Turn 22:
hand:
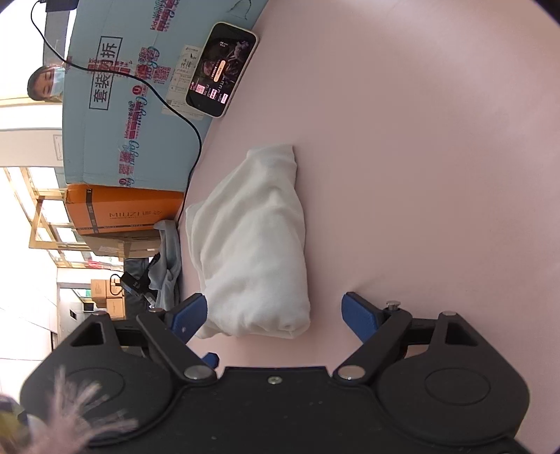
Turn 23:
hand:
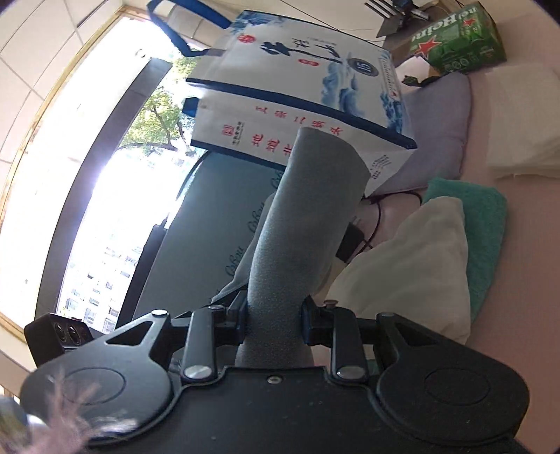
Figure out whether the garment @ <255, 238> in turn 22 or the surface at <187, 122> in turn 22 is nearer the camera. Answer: the garment @ <255, 238> in turn 22
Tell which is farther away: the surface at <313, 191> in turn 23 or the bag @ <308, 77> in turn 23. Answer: the bag @ <308, 77> in turn 23
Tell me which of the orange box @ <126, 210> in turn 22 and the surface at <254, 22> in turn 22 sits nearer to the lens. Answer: the surface at <254, 22> in turn 22
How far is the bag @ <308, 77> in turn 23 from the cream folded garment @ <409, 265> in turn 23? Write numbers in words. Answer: twenty-five centimetres
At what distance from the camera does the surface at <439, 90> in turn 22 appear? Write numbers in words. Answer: ten centimetres
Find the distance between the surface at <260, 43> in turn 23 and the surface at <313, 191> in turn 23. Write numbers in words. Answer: thirty-one centimetres
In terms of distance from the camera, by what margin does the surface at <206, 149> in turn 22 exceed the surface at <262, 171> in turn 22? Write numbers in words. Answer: twenty-six centimetres
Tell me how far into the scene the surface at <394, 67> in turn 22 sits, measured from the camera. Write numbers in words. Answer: twelve centimetres
